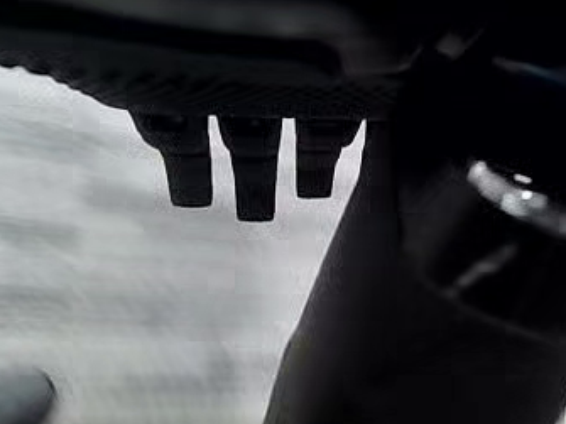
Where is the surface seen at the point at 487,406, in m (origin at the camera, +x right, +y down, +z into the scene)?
(0.033, 0.031, 0.080)

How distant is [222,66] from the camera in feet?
0.223

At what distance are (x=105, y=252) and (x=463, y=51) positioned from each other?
56.6cm

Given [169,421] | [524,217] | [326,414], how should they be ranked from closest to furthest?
[524,217]
[326,414]
[169,421]

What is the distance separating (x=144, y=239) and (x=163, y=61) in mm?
553

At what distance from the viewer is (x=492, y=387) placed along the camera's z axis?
0.255 ft

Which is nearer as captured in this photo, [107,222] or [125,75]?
[125,75]

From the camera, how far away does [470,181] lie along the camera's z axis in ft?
0.222

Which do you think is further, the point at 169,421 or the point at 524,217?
the point at 169,421

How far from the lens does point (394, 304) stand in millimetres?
79

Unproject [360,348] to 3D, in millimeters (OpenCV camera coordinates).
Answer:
(13, 23, 85)

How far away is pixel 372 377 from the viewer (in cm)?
8.6

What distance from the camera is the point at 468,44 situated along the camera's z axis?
6.5 centimetres

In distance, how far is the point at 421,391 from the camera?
0.271 ft

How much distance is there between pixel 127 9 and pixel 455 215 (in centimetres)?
5.0

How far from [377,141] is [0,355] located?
1.807 ft

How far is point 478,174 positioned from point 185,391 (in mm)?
548

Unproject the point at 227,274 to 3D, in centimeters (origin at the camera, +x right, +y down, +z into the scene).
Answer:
(-6.6, 7.5, 61.7)

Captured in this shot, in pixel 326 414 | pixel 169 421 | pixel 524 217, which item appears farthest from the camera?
pixel 169 421

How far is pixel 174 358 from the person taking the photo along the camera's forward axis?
0.569m

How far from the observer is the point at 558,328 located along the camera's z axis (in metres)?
0.070

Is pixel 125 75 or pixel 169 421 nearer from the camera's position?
pixel 125 75
